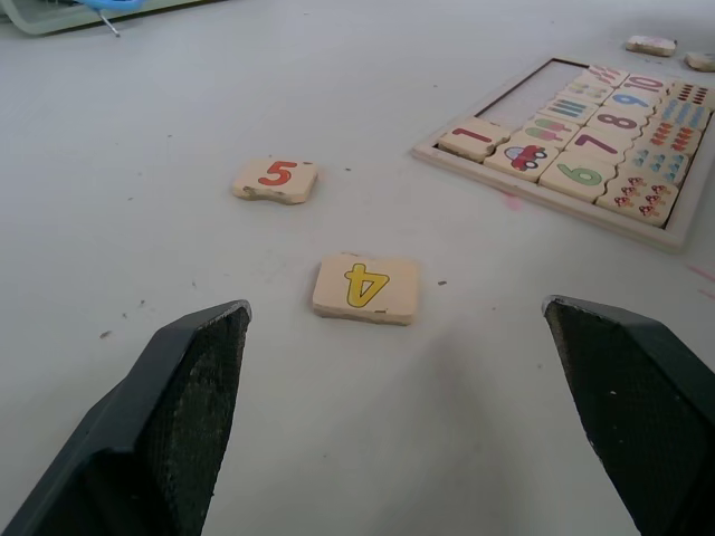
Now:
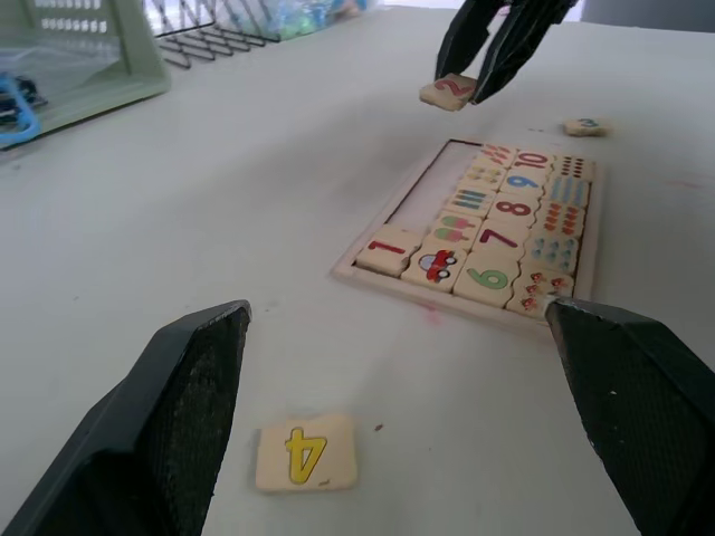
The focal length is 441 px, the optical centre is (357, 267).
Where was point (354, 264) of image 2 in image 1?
[436, 146]
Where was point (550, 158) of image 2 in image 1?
[666, 83]
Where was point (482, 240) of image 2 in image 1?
[577, 143]
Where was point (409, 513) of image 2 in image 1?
[466, 355]
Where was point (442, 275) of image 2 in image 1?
[530, 165]
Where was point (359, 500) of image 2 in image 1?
[414, 336]
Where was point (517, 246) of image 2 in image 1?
[617, 153]
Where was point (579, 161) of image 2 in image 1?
[701, 90]
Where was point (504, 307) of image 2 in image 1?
[594, 202]
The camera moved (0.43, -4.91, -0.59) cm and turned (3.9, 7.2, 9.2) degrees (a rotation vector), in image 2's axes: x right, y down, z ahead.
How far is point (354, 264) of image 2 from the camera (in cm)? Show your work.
In image 1: (436, 146)
Lens distortion: small
Without the rotation = (436, 146) rotated by (-3.9, -7.2, -9.2) degrees = (362, 173)
Disparity in y = 173 - 264 = -91 px
Pixels from centre = 173 - 267 = -94 px
Depth = (focal length × move down - pixels from centre × move ahead) / disparity = (441 × (-4.91) - (-94) × (-0.59)) / (-91) = (-2165.31 - 55.46) / (-91) = -2220.77 / (-91) = 24.4 cm
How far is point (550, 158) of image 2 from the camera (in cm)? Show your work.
In image 1: (666, 83)
Lens distortion: small
Without the rotation = (666, 83) rotated by (-3.9, -7.2, -9.2) degrees = (556, 91)
Disparity in y = 91 - 158 = -67 px
Pixels from centre = 91 - 267 = -176 px
Depth = (focal length × move down - pixels from centre × move ahead) / disparity = (441 × (-4.91) - (-176) × (-0.59)) / (-67) = (-2165.31 - 103.84) / (-67) = -2269.15 / (-67) = 33.9 cm
